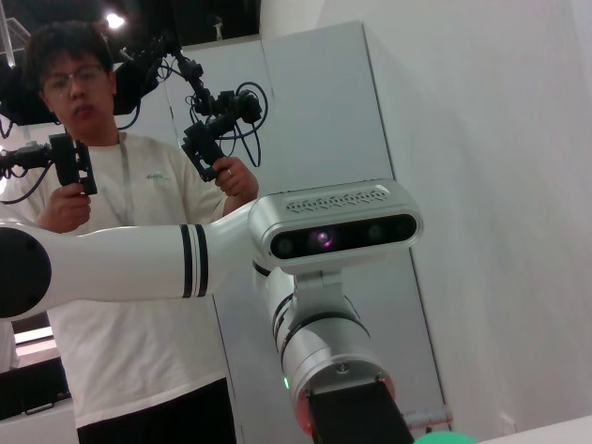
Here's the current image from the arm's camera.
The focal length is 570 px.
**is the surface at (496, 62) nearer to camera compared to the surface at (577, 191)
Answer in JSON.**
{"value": false}

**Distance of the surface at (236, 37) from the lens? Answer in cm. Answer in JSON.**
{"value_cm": 453.4}

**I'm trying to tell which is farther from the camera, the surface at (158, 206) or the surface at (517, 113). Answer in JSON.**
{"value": "surface at (158, 206)"}

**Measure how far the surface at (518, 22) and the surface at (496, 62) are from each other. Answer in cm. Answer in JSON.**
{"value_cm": 10.1}

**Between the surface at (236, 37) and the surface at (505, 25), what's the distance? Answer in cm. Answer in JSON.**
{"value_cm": 372.6}

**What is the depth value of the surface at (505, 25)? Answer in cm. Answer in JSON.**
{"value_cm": 107.8}

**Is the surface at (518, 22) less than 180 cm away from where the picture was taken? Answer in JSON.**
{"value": true}

